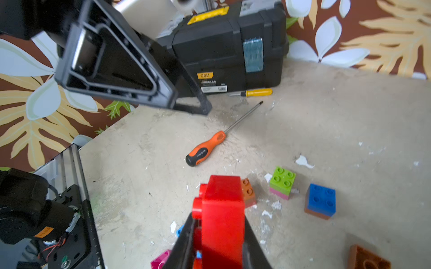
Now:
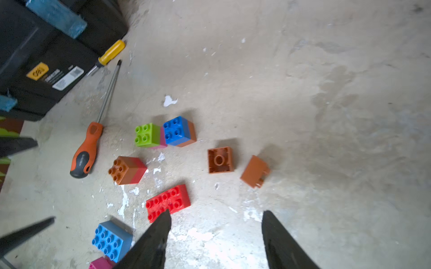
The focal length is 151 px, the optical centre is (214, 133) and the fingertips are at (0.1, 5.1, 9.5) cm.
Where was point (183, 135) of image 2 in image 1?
[334, 210]
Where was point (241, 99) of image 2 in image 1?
[404, 217]
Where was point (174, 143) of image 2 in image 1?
[311, 207]
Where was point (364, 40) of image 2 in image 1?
out of view
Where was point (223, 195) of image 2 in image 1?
out of view
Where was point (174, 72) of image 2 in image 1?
[317, 141]
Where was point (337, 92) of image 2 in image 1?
out of view
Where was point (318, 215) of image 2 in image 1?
out of view
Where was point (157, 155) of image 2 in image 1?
[272, 200]
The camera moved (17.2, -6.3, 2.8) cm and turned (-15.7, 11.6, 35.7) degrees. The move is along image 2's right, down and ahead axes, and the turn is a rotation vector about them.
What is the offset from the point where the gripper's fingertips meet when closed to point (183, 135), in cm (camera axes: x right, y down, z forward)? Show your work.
Match in image 1: (334, 210)
Lens distortion: small
Without the rotation = (334, 210) rotated by (15.7, -11.6, -35.7) degrees = (296, 99)
Disparity in x = 296 − 183 = 113 px
Pixels from centre = 296 − 214 = 82 px
Depth = (focal length × move right − pixels from centre × move ahead) ÷ disparity = (151 × 17.2 − 82 × 2.8) ÷ 113 = (2597.2 − 229.6) ÷ 113 = 2367.6 ÷ 113 = 21.0 cm
Right of the camera = (x − centre x) × depth ÷ focal length = (183 − 214) × 21.0 ÷ 151 = -4.3 cm
Down from the camera = (y − centre y) × depth ÷ focal length = (135 − 133) × 21.0 ÷ 151 = 0.3 cm
Offset = (right, down, depth) − fingertips = (-4.3, 0.3, 21.0) − (0.1, 5.1, 9.5) = (-4.4, -4.8, 11.5) cm
Would closing now pinch that exact spot? no
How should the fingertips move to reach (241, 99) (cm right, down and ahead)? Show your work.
Match in image 1: (404, 217)
Lens distortion: small
Without the rotation = (404, 217) rotated by (15.7, -11.6, -35.7) degrees = (339, 71)
Disparity in x = 339 − 241 = 98 px
Pixels from centre = 339 − 214 = 125 px
Depth = (focal length × move right − pixels from centre × move ahead) ÷ disparity = (151 × 17.2 − 125 × 2.8) ÷ 98 = (2597.2 − 350) ÷ 98 = 2247.2 ÷ 98 = 22.9 cm
Right of the camera ≈ 4.1 cm
Down from the camera ≈ -4.9 cm
Offset = (right, down, depth) − fingertips = (4.1, -4.9, 22.9) − (0.1, 5.1, 9.5) = (4.0, -10.0, 13.4) cm
Would closing now pinch that exact spot? no
